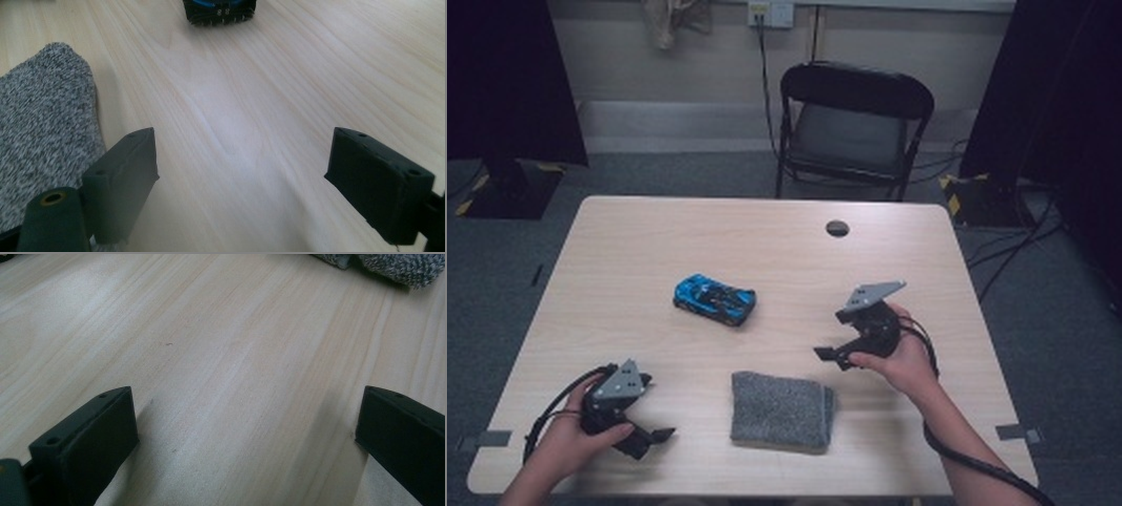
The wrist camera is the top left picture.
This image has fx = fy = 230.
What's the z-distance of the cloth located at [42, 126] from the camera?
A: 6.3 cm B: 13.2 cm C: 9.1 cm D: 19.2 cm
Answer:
B
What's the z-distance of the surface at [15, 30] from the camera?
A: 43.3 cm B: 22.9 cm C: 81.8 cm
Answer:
B
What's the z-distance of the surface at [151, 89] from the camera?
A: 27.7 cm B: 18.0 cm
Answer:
B
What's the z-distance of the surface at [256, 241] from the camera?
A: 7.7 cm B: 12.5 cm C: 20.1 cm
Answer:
B
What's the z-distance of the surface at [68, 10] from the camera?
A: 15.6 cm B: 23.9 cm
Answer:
B
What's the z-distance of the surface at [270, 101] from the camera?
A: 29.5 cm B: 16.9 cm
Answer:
B
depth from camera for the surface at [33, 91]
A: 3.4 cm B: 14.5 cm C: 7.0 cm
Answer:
B
